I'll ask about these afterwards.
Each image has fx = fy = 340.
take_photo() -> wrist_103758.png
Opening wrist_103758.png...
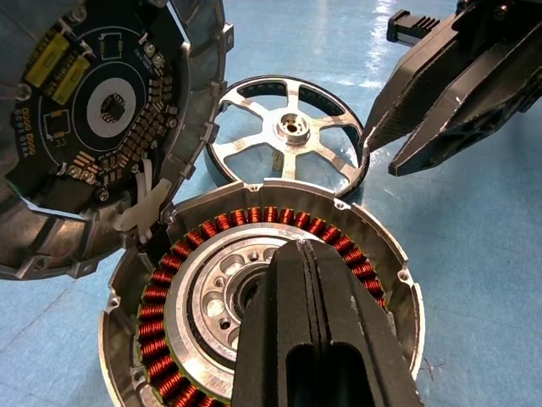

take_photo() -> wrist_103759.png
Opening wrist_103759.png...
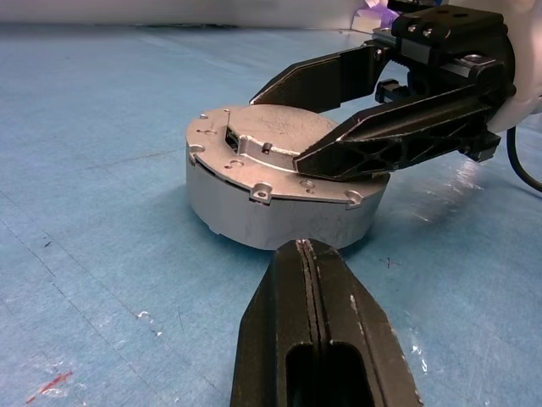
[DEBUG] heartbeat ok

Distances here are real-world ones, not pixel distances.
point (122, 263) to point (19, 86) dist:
227 millimeters
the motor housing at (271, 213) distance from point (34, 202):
112 millimeters
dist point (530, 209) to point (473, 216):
54 millimeters
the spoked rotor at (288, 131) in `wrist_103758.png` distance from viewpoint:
157 millimeters
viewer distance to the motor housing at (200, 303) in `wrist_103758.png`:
104 millimeters
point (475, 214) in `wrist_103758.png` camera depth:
164 millimeters
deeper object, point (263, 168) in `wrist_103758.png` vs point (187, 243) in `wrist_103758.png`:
point (263, 168) in `wrist_103758.png`
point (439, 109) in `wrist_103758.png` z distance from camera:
102 millimeters
